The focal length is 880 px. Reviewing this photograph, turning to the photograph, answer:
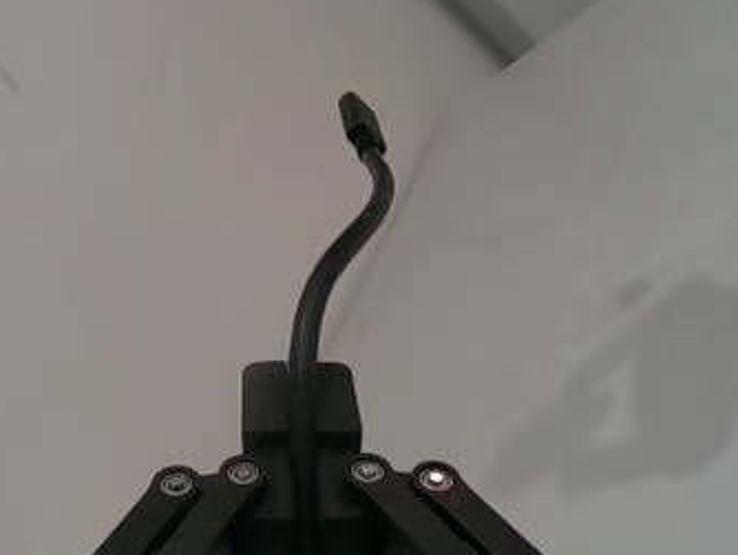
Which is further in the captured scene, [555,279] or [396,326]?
[396,326]

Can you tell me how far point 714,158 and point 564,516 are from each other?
0.698 ft

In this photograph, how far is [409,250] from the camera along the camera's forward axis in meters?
0.71

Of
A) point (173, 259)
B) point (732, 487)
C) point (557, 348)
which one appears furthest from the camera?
point (173, 259)

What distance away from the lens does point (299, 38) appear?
2.593ft

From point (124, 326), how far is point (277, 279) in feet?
0.50

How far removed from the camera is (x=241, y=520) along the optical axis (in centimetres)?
14.2

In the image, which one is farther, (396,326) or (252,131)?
(252,131)

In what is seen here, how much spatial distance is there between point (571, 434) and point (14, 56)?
425mm

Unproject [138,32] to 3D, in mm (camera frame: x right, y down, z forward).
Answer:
(-173, -183, 649)

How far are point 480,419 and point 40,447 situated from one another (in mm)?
269

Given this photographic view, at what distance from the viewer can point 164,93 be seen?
65.2 cm

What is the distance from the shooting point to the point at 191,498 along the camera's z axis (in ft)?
0.47

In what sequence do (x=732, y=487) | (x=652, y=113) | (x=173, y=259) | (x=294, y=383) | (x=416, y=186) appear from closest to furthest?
(x=294, y=383) < (x=732, y=487) < (x=652, y=113) < (x=173, y=259) < (x=416, y=186)

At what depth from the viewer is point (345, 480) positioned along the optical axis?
0.15 m

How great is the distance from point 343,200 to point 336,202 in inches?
0.41

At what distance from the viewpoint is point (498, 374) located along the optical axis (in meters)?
0.46

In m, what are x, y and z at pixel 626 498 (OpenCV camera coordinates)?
(0.094, 0.081, 0.325)

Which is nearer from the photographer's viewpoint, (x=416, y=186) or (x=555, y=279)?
(x=555, y=279)

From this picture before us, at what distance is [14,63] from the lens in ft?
1.84

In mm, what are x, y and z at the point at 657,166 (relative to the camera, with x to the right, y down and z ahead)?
(156, -59, 498)

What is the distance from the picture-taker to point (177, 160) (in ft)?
2.12

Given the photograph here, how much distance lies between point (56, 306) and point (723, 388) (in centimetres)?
39.4
